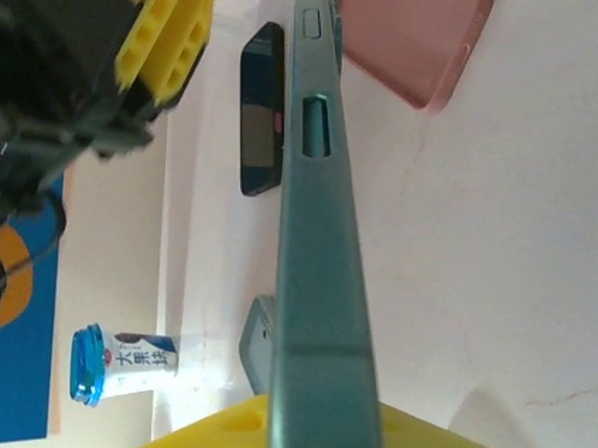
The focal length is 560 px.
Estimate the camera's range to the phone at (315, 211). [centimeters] Approx. 7.3 cm
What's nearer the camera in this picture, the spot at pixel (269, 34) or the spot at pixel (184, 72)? The spot at pixel (184, 72)
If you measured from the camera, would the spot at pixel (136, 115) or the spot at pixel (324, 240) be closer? The spot at pixel (324, 240)
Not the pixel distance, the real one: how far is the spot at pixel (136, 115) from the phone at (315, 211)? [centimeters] Approx. 20.5 cm
